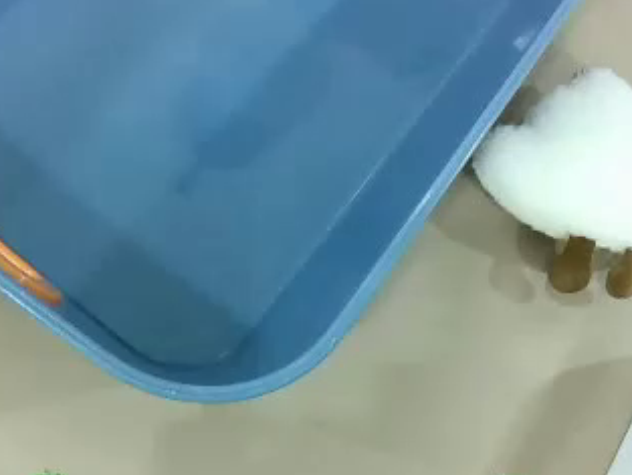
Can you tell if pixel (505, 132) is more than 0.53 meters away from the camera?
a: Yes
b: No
b

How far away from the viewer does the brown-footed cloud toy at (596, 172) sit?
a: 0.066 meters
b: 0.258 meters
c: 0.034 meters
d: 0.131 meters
b

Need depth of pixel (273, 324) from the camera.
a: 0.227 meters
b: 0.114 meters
a

